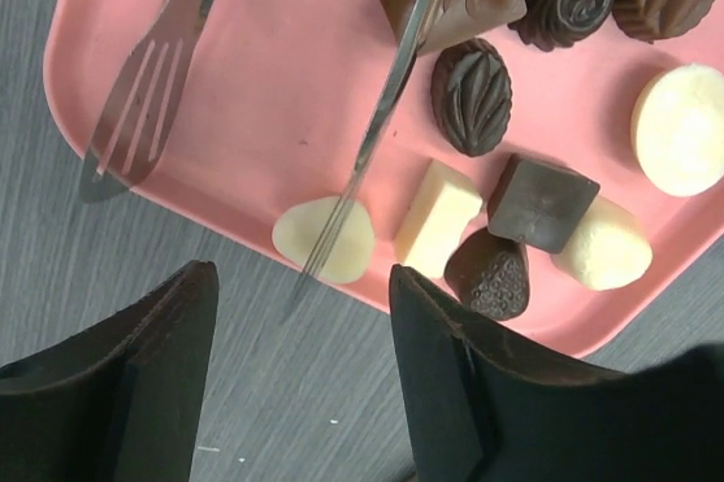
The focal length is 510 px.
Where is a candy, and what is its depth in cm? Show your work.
Position in the image: (472, 95)
Opposite edges: (471, 40), (471, 156)
Apparent size = 156 - 40 = 116 px
Physical size ≈ 3.4 cm
Distance = focal length × physical size / apparent size = 510 × 3.4 / 116 = 14.9 cm
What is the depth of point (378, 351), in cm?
21.7
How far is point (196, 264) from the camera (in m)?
0.140
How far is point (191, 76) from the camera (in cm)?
16.7
